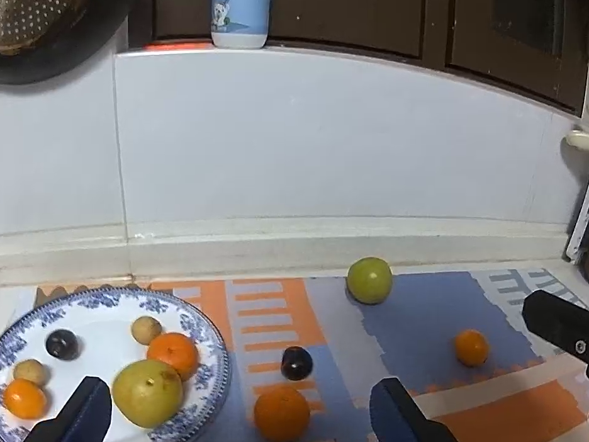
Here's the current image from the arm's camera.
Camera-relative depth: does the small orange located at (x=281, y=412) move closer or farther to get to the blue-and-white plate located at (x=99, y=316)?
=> farther
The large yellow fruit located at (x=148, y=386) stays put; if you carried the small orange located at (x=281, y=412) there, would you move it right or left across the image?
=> left
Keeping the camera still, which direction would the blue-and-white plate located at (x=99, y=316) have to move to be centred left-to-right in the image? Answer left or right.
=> right
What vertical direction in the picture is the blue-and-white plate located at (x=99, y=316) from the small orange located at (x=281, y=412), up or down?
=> up
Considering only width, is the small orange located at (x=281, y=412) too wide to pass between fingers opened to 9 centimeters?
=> nope
